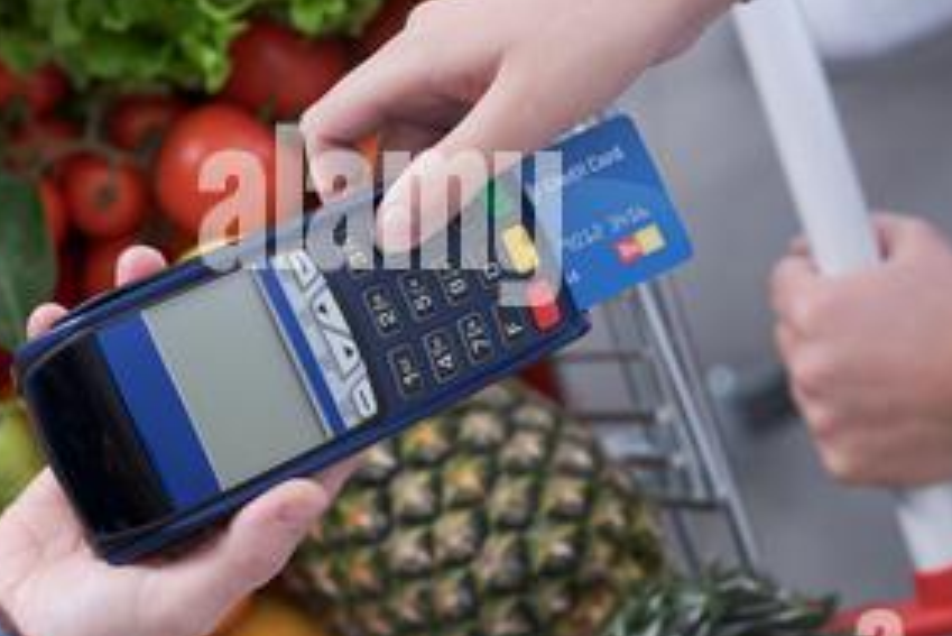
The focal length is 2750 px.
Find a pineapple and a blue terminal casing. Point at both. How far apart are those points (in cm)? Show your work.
Pineapple: pixel (566, 587), depth ≈ 112.5 cm
Blue terminal casing: pixel (331, 358), depth ≈ 88.8 cm
Offset across the image ≈ 13.8 cm
Depth offset = 112.5 − 88.8 = 23.7 cm
Total distance = √(offset across the image² + depth offset²) = √(13.8² + 23.7²) = 27.4 cm
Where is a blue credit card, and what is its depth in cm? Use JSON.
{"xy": [607, 210], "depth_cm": 88.6}
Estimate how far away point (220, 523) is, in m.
0.880
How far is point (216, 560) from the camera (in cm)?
87.0
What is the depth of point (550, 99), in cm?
85.6
